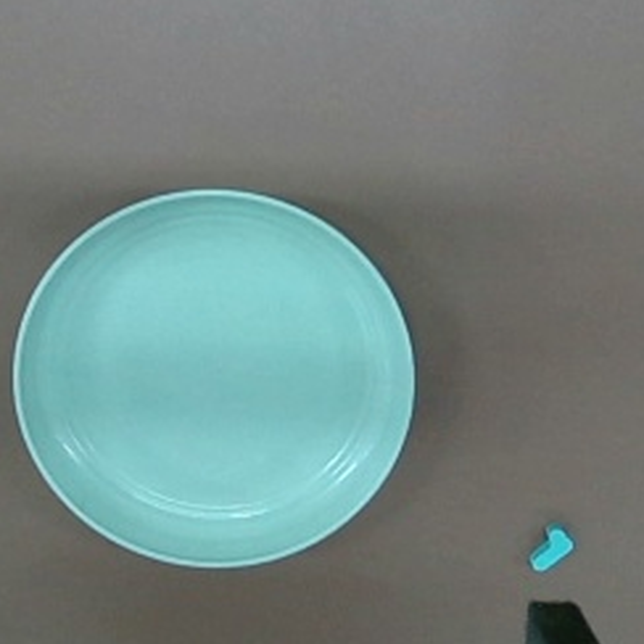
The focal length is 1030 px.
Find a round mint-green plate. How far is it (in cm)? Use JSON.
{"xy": [212, 347], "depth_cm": 52.4}
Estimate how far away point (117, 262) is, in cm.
51.0
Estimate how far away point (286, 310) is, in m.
0.52
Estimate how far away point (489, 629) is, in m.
0.57
